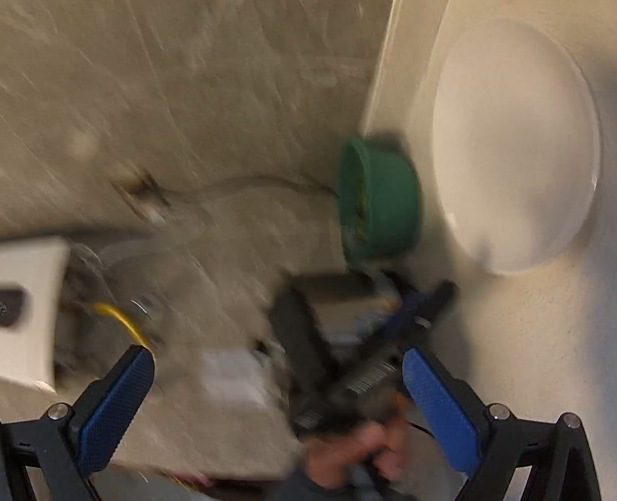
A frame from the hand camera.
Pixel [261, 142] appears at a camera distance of 477 mm.
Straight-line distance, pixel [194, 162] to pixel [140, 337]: 388 mm.
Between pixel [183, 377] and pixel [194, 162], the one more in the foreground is pixel [194, 162].
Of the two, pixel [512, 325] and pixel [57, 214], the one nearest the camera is pixel [512, 325].
